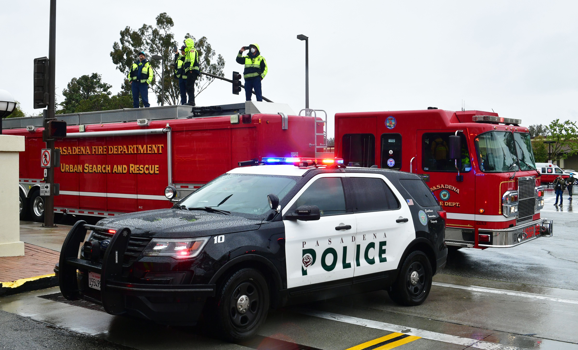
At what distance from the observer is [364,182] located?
265 inches

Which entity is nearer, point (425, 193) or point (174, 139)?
point (425, 193)

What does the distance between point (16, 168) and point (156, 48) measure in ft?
133

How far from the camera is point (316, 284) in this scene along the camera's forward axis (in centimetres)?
593

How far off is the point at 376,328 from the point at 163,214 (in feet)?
8.58

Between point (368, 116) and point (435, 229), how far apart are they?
3947 mm

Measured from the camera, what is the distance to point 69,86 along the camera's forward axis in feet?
234

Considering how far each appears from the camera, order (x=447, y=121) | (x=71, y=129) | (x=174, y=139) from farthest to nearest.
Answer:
1. (x=71, y=129)
2. (x=174, y=139)
3. (x=447, y=121)

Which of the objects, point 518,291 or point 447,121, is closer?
point 518,291

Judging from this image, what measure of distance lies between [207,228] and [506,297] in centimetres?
485

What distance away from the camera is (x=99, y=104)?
55844 millimetres

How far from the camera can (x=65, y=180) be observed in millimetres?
14992

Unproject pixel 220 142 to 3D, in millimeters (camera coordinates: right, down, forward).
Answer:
(-1411, -678, 11430)

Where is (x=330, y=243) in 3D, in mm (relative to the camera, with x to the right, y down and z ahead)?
(452, 747, 6039)

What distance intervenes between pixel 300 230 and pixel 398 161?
5218 millimetres

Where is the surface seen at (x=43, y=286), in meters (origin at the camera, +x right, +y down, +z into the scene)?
(-3.35, 1.51, 7.59)

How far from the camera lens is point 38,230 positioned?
13.3 metres

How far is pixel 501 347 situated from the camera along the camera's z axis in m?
5.52

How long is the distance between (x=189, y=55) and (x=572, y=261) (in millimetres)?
10490

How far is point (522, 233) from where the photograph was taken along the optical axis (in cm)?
989

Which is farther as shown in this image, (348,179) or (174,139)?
(174,139)

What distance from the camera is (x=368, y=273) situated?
6.46 metres

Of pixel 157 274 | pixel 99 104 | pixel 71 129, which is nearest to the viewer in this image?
pixel 157 274
